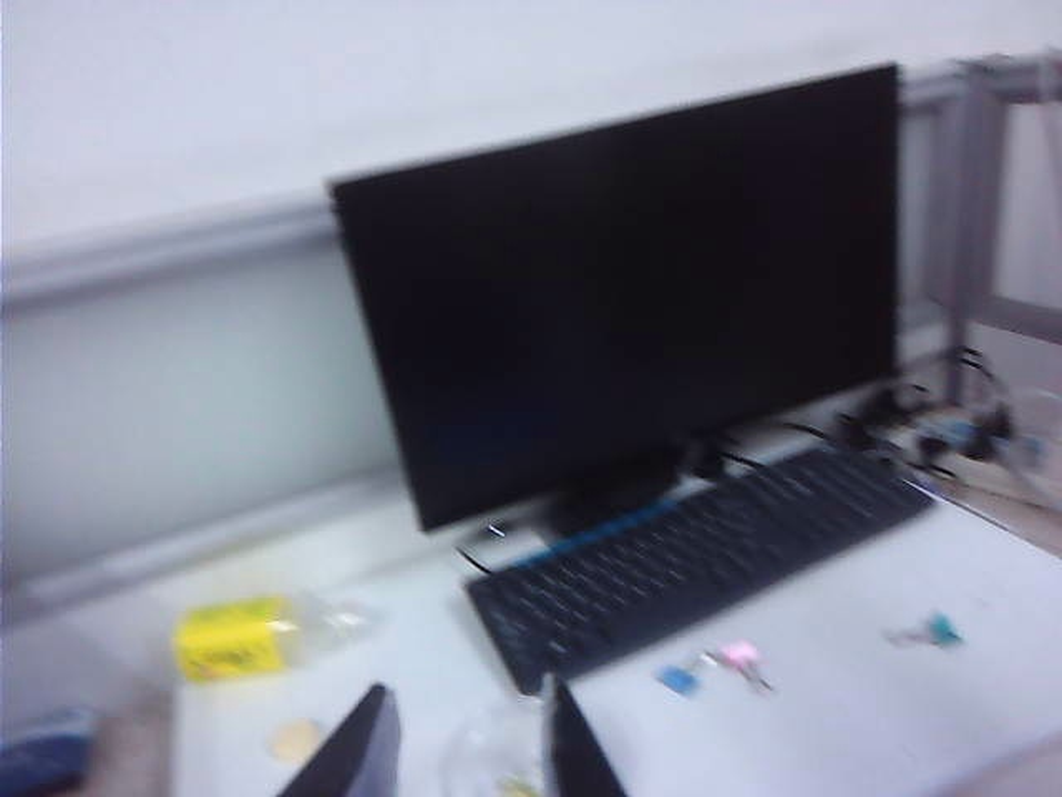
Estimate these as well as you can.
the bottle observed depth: 25.5 in
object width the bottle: 2.5 in
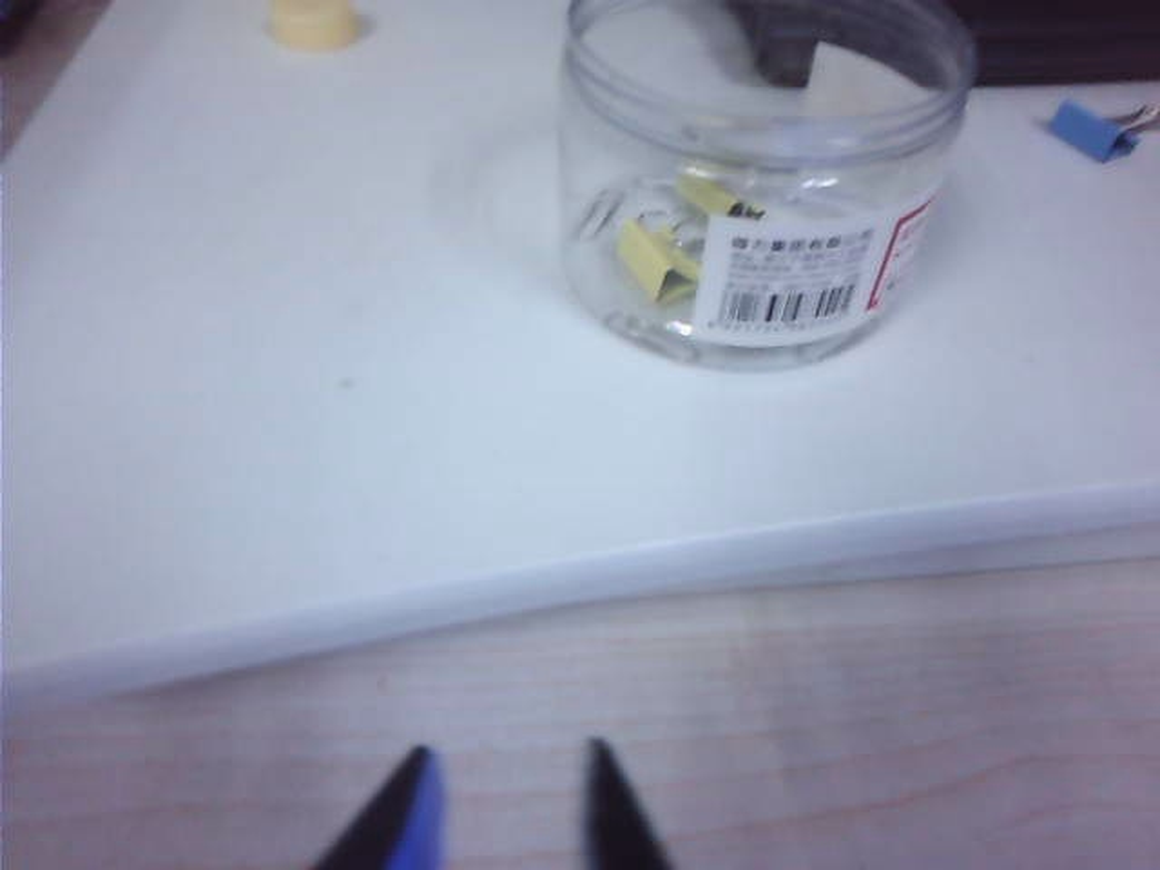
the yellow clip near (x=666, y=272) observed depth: 7.9 in
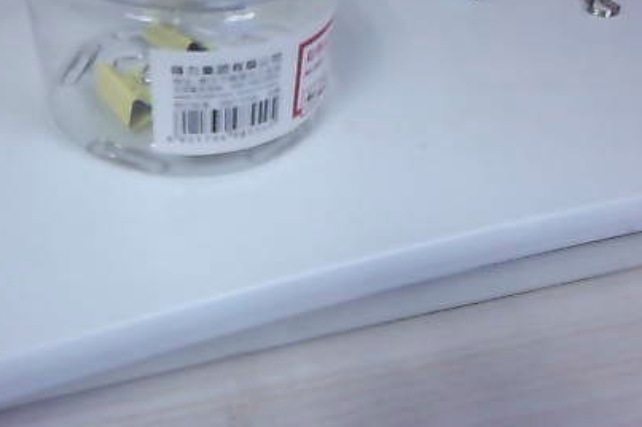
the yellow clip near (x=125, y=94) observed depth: 8.4 in
